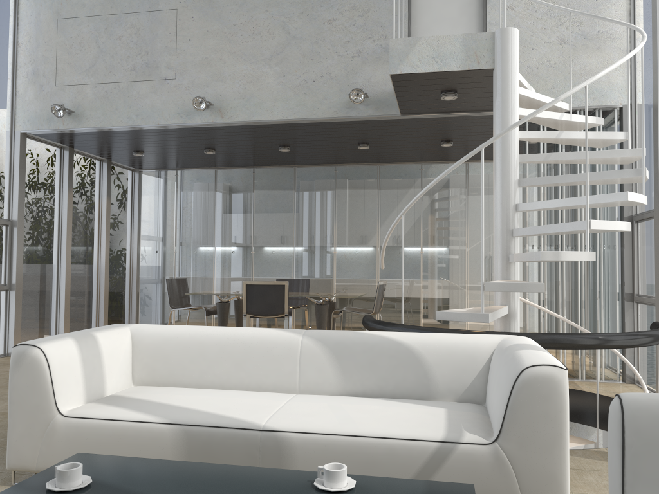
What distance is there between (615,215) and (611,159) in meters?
1.39

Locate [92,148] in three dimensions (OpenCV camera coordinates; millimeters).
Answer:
(-3258, -1352, 7862)

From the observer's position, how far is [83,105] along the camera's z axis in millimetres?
6704

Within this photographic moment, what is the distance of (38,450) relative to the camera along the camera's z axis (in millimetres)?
2729

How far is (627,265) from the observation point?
18.0ft

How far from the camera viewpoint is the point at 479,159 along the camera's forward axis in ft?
27.4

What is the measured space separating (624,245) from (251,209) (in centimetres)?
550

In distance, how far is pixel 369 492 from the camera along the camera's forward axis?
5.77ft

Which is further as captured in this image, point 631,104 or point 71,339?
point 631,104

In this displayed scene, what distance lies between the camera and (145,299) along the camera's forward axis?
9.47 meters

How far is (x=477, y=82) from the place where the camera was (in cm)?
494

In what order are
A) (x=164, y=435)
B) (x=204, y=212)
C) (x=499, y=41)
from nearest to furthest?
1. (x=164, y=435)
2. (x=499, y=41)
3. (x=204, y=212)

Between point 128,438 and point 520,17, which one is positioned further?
point 520,17

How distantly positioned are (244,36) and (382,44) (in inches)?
60.9

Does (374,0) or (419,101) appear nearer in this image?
(419,101)

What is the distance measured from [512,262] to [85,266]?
6.29m

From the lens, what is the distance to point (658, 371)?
14.0ft

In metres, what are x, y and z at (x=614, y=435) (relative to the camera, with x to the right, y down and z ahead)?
(0.85, 0.56, 1.70)

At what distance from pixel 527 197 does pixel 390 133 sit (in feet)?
6.11

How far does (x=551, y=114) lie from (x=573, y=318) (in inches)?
85.6

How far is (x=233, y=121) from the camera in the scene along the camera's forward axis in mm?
6333

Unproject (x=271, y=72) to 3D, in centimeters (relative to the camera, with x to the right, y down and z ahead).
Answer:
(-64, -192, 627)

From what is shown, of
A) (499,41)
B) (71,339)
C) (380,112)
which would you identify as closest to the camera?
(71,339)
